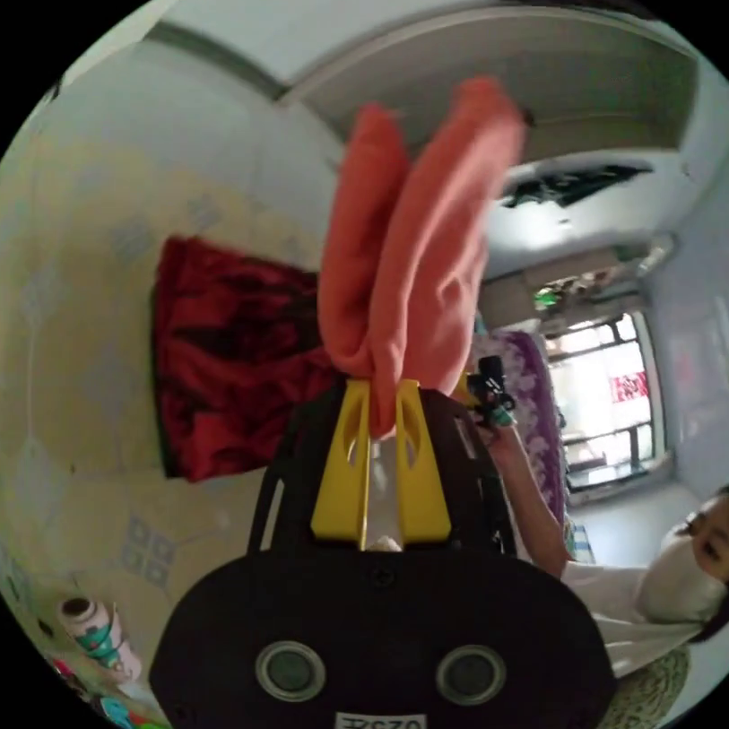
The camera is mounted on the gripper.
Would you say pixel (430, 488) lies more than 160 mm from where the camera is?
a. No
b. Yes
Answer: a.
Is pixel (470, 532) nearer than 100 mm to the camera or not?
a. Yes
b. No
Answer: a.
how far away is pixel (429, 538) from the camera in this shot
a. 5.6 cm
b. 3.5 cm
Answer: a.
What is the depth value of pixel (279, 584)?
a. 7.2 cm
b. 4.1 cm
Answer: b.
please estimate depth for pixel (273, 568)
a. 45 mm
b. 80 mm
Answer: a.
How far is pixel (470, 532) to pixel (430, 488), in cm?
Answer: 1.8 cm
